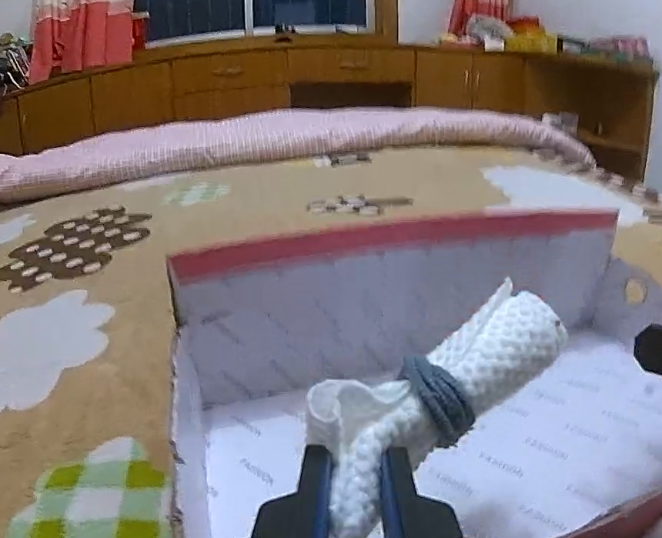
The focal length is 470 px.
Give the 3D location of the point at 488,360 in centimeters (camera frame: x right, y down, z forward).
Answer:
(4.5, 2.5, 12.6)

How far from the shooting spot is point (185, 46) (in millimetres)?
2143

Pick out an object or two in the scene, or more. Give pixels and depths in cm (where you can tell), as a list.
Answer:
- grey band (437, 395)
- rolled white cloth (476, 369): 12.6 cm

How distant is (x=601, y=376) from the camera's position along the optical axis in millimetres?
249

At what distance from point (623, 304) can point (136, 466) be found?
315 millimetres

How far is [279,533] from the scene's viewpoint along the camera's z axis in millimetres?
77

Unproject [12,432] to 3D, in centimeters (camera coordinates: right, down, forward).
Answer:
(-20.1, 9.3, 23.3)

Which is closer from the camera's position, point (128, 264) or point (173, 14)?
point (128, 264)

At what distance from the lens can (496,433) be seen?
21.5cm

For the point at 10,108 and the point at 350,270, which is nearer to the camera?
the point at 350,270

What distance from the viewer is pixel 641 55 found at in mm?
1498

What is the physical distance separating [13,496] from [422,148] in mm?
937

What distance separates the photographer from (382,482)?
0.336ft

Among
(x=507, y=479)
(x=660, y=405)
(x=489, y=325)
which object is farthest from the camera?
(x=660, y=405)

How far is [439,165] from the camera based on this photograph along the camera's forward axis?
801 mm

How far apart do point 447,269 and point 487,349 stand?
0.14m

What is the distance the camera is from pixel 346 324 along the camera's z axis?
0.26 m

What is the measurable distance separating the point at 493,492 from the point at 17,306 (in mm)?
448
